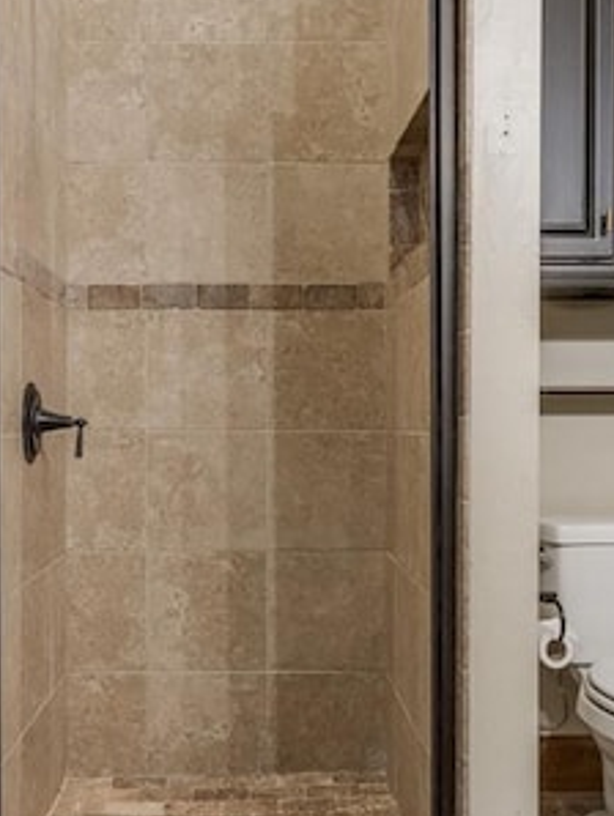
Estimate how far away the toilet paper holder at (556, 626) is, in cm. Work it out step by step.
Opposite edges: (552, 591), (557, 671)
Actual span ≈ 18.8 cm
Span in the image = √((557 - 552)² + (671 - 591)²) = 80 px
Focal length ≈ 1110 px
Distance = focal length · actual span / span in the image = 1110 · 18.8 / 80 = 260.9 cm
